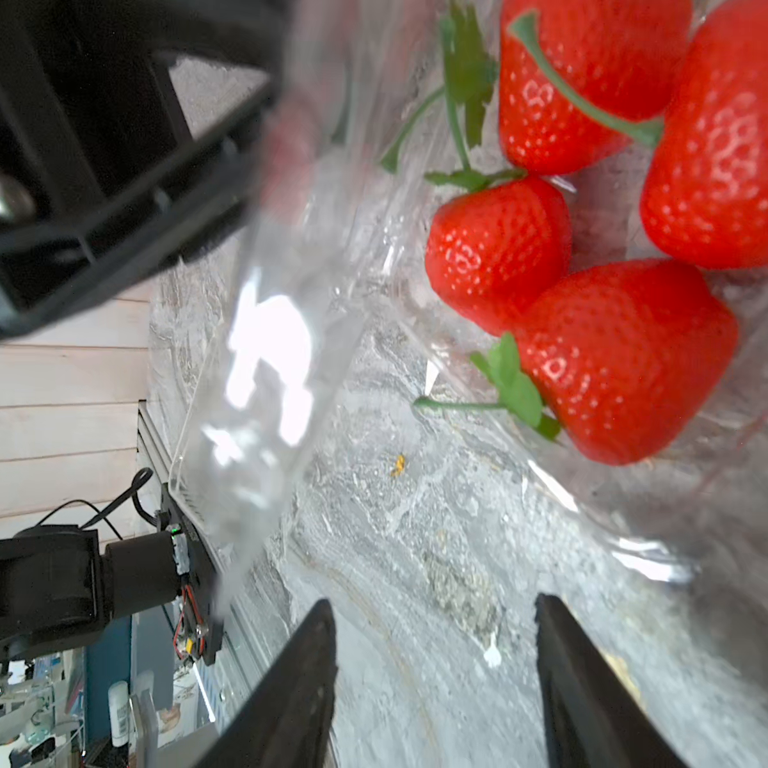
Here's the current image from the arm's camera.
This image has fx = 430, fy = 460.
> Which one's nearer to the gripper jaws — the green stem at (527, 30) or the red strawberry at (501, 233)?
red strawberry
